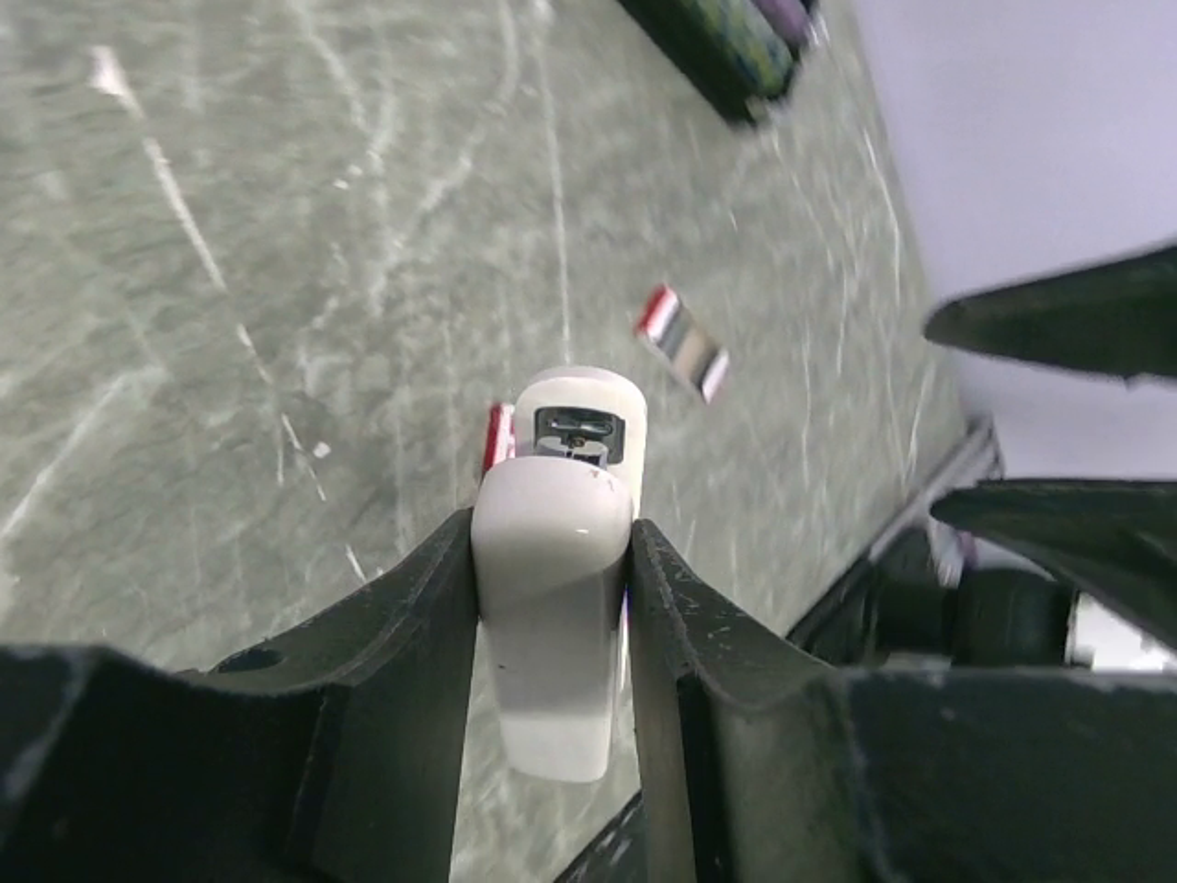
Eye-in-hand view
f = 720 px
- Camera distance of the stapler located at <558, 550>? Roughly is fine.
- The stapler located at <558, 550> sits about 0.13 m away.
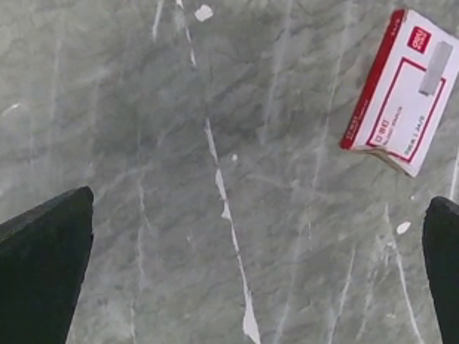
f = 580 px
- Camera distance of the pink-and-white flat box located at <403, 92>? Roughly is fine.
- The pink-and-white flat box located at <403, 92> sits about 0.26 m away.
